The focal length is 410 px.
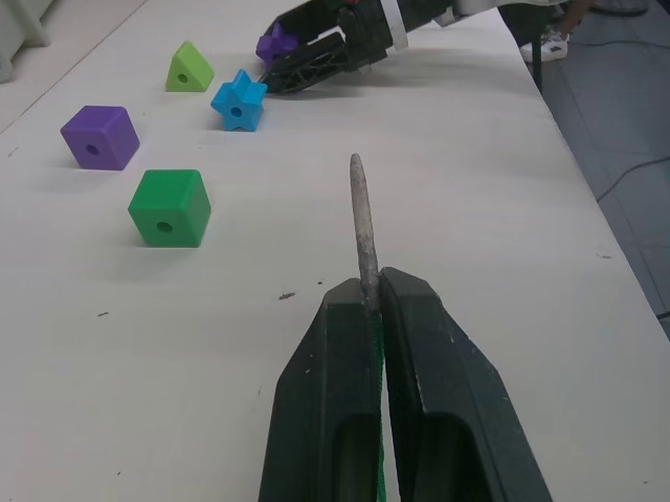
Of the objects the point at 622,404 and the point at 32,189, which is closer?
the point at 622,404

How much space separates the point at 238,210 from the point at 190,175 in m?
0.03

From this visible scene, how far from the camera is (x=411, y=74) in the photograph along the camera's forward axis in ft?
1.11

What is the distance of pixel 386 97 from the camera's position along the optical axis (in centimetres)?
31.3

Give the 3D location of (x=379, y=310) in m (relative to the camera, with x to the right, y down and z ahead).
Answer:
(0.010, 0.013, 0.091)

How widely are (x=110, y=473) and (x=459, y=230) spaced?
18.6cm

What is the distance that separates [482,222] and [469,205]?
1.4cm

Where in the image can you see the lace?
(362,225)

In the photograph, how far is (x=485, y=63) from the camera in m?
0.35

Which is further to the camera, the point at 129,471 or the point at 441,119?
the point at 441,119

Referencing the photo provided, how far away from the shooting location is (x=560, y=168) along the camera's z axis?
25.4 centimetres

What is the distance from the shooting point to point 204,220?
22.2 cm

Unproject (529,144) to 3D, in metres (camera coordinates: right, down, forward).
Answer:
(0.128, -0.069, 0.271)

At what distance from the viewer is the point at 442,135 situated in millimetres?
280

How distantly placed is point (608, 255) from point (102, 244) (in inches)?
10.35

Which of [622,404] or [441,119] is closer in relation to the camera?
[622,404]

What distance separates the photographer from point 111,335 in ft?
0.59

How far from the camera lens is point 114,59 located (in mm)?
372
